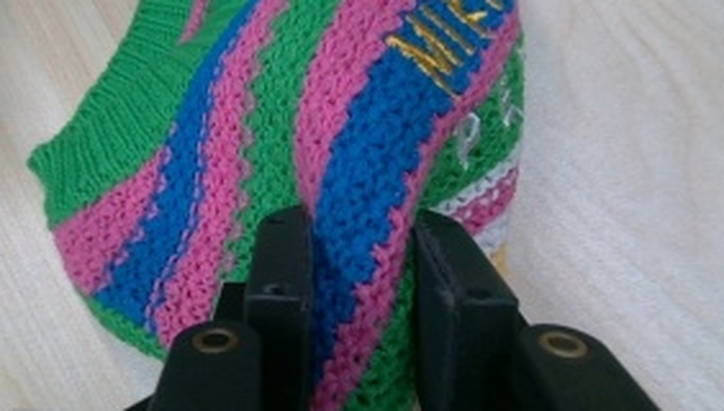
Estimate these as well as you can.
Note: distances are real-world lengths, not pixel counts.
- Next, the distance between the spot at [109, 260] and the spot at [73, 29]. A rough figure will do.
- Around 3 inches
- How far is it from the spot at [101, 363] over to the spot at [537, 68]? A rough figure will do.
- Around 5 inches
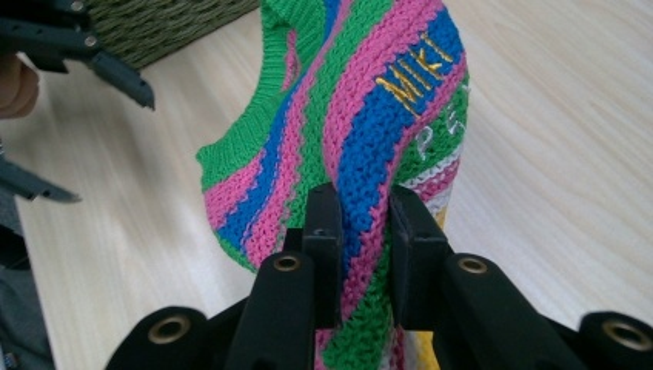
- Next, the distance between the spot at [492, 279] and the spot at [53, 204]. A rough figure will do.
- Around 13 inches
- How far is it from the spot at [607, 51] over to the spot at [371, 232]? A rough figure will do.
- Around 12 inches
